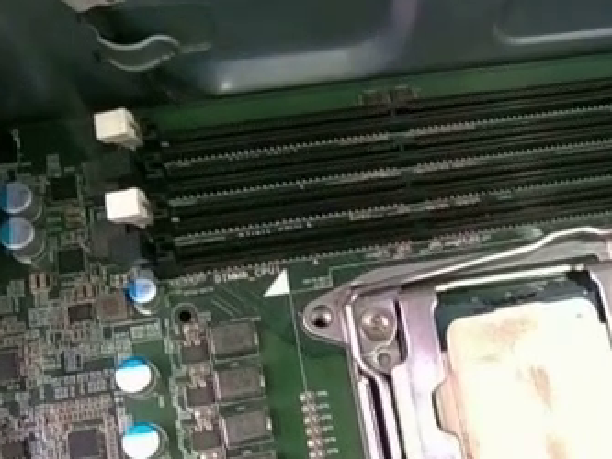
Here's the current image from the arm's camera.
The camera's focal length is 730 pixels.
distance camera the cpu cover located at [392, 390]
Roughly is fine.

17 centimeters.

distance camera the spot at pixel [2, 136]
Roughly is fine.

19 centimeters.

distance camera the spot at pixel [348, 142]
Roughly is fine.

19 centimeters.

distance camera the spot at pixel [4, 364]
Roughly is fine.

17 centimeters.

distance camera the spot at pixel [48, 436]
Roughly is fine.

17 centimeters.

distance camera the spot at pixel [193, 54]
Roughly is fine.

19 centimeters.

